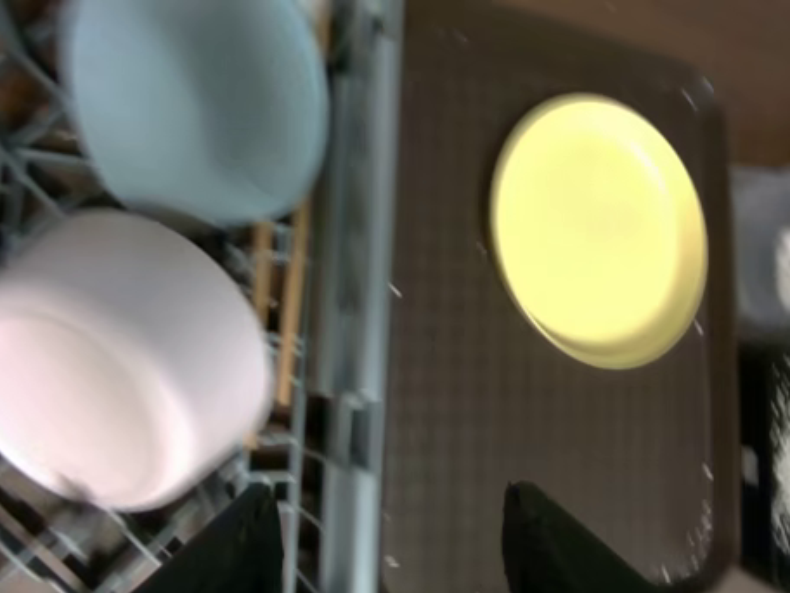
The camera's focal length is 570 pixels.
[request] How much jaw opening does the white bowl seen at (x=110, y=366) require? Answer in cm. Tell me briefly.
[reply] The white bowl seen at (x=110, y=366) is roughly 10.7 cm across.
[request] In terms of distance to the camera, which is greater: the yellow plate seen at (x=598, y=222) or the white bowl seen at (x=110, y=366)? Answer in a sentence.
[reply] Ranking the yellow plate seen at (x=598, y=222) and the white bowl seen at (x=110, y=366) by depth, the farther comes out as the yellow plate.
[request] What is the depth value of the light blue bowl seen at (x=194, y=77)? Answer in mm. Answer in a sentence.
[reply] From where the picture was taken, the light blue bowl seen at (x=194, y=77) is about 193 mm away.
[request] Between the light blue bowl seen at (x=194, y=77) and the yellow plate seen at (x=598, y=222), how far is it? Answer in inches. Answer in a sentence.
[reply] Going straight from the yellow plate seen at (x=598, y=222) to the light blue bowl seen at (x=194, y=77) covers 11.9 in.
